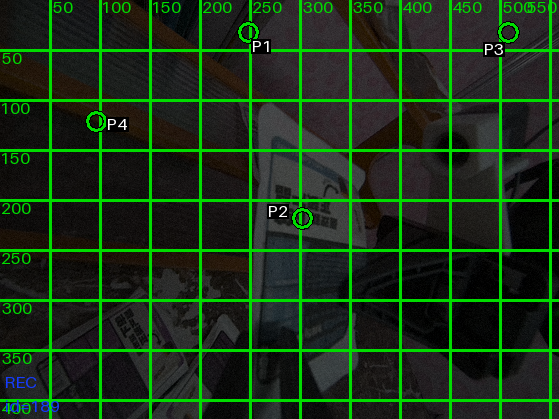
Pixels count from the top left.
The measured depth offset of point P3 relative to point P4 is 47 centimetres.
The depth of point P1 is 32 centimetres.
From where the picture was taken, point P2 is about 11 centimetres away.
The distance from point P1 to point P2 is 32 centimetres.
